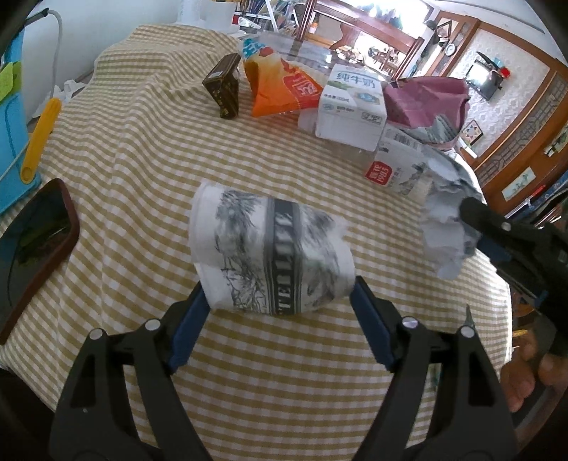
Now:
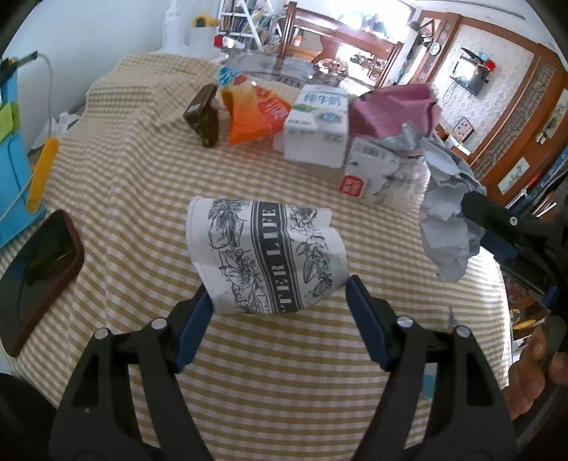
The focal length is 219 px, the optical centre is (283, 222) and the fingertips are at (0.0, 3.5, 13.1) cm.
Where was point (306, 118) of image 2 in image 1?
[343, 95]
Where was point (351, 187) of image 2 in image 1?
[379, 174]
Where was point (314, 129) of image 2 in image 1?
[352, 107]
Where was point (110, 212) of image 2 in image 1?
[113, 181]
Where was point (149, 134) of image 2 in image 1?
[162, 101]
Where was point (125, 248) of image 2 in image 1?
[128, 223]
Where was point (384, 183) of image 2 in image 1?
[413, 173]
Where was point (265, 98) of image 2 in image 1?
[292, 73]
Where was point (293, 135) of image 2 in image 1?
[329, 110]
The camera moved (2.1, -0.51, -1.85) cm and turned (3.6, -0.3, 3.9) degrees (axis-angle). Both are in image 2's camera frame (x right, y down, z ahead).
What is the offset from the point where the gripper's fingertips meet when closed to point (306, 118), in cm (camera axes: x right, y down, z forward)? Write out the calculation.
Same point in image 1: (343, 95)
Lens distortion: too large to triangulate
Depth by eye ~ 17.0 cm
Right of the camera ~ 2.0 cm
Down from the camera ~ -8.8 cm
From the fingertips = (right, down, depth) - fingertips = (2.0, -8.8, 17.0) - (0.0, 3.5, 13.1) = (2.0, -12.3, 3.9) cm
Between the fingers? no
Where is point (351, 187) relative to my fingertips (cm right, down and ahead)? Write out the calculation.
Same point in image 1: (379, 174)
Lens distortion: too large to triangulate
Depth by eye ~ 22.3 cm
Right of the camera ~ 7.3 cm
Down from the camera ~ -3.7 cm
From the fingertips = (right, down, depth) - fingertips = (7.3, -3.7, 22.3) - (0.0, 3.5, 13.1) = (7.3, -7.2, 9.2) cm
Between the fingers? no
